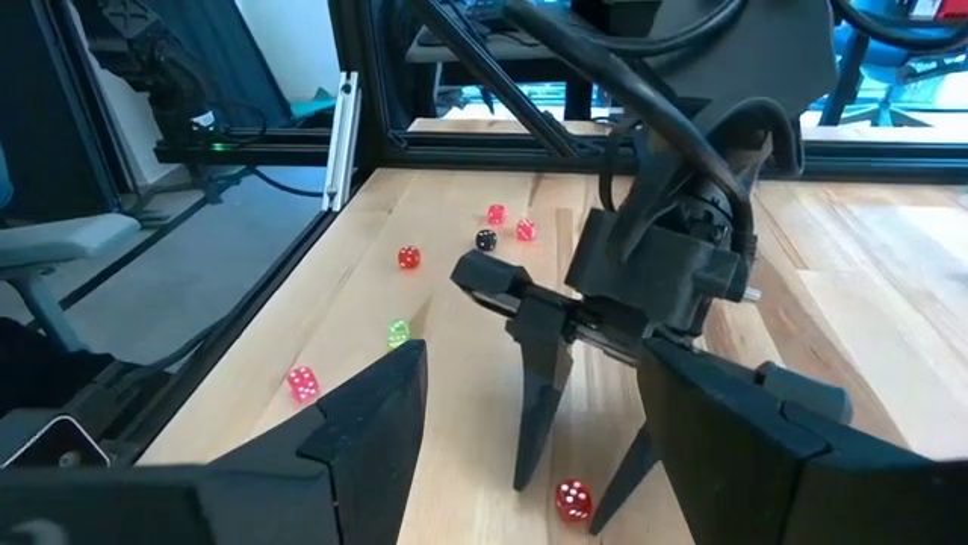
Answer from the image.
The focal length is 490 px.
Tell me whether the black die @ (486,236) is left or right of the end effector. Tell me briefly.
Left!
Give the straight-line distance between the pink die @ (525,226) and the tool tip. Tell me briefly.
approx 32.6 centimeters
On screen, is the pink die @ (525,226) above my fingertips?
Yes.
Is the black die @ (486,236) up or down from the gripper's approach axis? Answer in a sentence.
Move down.
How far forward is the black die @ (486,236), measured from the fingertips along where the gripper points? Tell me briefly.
Approximately 30.4 centimeters.
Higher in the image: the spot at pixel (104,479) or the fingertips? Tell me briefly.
The fingertips are higher in the image.
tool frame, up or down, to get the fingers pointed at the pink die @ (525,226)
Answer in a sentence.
Shift down.
